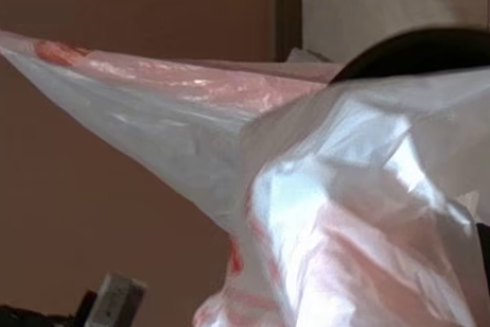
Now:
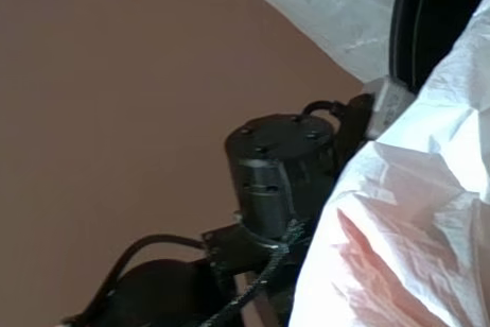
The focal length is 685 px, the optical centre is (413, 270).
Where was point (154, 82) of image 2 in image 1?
[27, 245]
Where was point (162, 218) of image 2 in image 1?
out of view
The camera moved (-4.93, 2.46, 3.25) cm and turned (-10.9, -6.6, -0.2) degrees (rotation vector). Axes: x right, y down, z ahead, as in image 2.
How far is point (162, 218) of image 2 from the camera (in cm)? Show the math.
Same point in image 1: out of view, so can't triangulate
Estimated depth ≈ 67.2 cm
